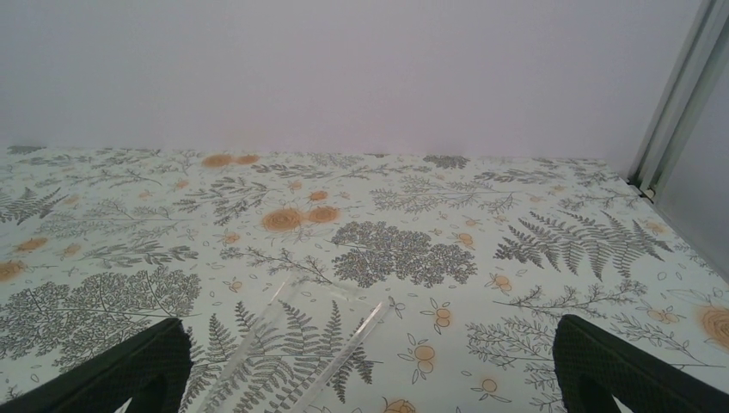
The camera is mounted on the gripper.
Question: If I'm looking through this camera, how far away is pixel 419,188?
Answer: about 41.6 cm

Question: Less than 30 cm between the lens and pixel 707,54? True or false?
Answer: false

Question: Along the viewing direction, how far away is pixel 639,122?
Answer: about 44.0 cm

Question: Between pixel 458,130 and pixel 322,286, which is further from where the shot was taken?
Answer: pixel 458,130

